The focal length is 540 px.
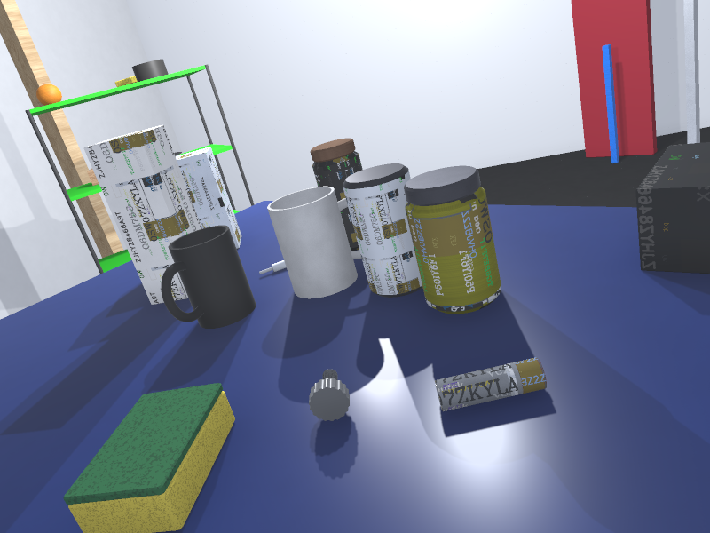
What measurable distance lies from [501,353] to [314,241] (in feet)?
0.78

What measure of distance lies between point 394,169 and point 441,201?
95 mm

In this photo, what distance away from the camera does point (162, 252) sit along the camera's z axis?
26.56 inches

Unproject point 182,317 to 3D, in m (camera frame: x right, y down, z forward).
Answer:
(-0.177, 0.052, 0.559)

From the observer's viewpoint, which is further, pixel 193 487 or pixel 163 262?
pixel 163 262

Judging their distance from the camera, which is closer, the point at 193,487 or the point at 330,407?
the point at 193,487

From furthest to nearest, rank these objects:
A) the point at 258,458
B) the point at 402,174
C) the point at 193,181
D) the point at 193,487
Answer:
the point at 193,181
the point at 402,174
the point at 258,458
the point at 193,487

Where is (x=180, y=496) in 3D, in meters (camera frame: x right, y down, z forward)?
(-0.106, 0.139, 0.330)

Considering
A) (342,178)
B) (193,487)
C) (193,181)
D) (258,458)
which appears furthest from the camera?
(193,181)

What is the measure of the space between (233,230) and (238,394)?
0.43 meters

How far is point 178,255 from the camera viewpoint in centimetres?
56.2

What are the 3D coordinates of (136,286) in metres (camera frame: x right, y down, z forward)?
(-0.322, 0.029, 0.801)

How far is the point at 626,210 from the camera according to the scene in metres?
0.60

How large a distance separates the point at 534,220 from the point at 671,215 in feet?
0.69

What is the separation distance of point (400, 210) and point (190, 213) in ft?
1.03

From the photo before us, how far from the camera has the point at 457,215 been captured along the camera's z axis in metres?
0.44

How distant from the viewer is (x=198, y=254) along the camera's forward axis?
55.7cm

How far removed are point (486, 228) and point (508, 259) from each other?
0.375 ft

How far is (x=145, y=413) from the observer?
0.39 metres

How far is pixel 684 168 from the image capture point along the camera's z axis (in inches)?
18.29

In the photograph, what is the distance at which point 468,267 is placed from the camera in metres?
0.46

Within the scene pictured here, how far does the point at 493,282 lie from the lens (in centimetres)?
47.7
